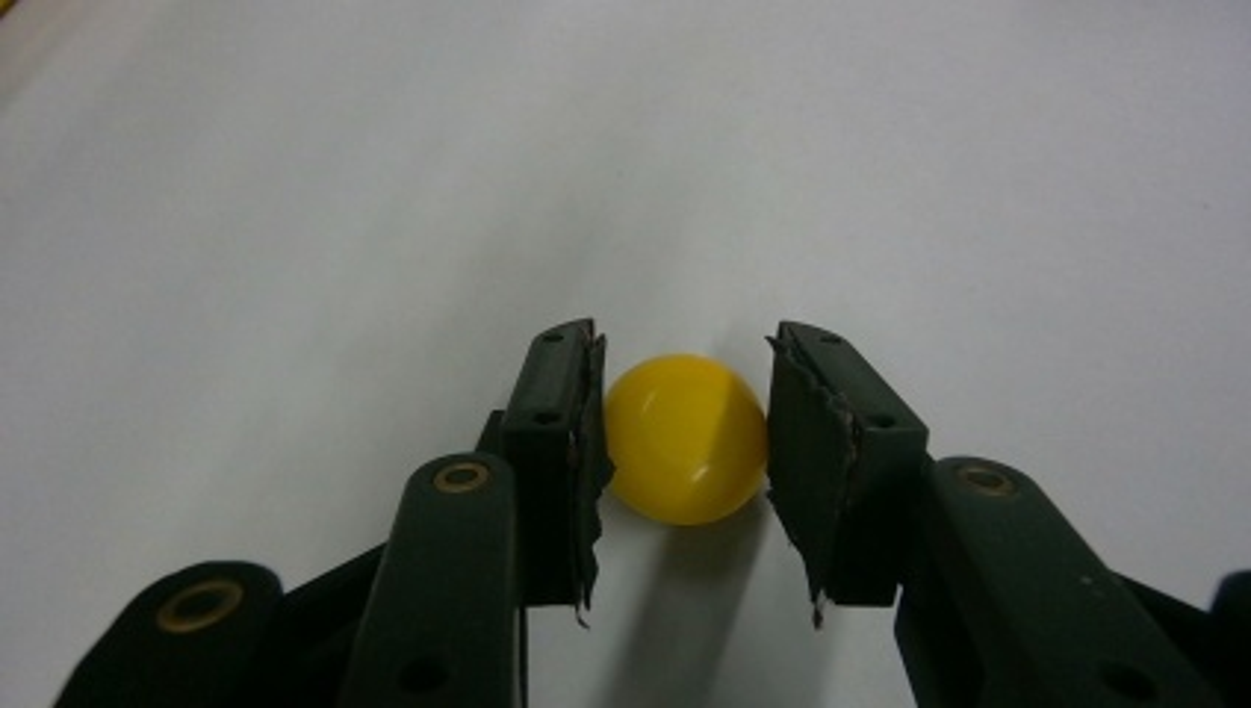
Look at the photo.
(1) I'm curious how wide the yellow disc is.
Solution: 23 millimetres
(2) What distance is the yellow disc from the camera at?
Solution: 90 millimetres
